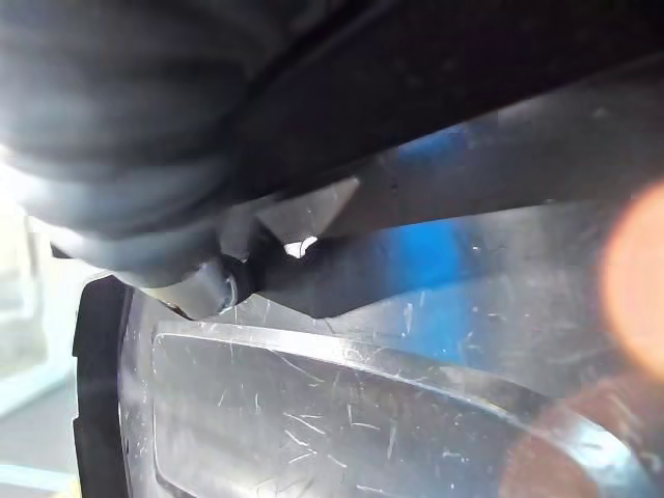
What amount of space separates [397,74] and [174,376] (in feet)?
0.58

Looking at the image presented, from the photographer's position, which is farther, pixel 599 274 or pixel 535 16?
pixel 599 274

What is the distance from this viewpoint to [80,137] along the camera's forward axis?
0.05 m

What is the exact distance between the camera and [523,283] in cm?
8.5

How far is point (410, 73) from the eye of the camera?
0.06 m

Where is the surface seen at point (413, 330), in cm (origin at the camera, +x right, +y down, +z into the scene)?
(3.1, 2.1, 10.3)

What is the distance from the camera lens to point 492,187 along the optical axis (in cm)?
8.7

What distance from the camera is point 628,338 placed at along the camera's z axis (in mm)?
76

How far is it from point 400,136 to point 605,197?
0.169 feet

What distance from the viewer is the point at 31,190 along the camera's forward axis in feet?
0.19

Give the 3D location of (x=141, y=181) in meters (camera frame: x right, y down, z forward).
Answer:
(-0.033, -0.016, 0.062)

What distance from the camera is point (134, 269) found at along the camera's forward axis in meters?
0.08

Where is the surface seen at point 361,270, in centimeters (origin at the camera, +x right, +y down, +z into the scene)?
(1.5, 0.2, 11.0)

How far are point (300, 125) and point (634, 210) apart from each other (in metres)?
0.08

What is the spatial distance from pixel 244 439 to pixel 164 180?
0.13 meters

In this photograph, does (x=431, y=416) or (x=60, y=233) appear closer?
(x=60, y=233)

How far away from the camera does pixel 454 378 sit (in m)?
0.10

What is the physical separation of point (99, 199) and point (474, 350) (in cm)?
10.0

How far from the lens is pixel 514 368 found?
0.09 metres

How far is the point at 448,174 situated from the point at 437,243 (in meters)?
0.02

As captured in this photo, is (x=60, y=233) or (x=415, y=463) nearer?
(x=60, y=233)
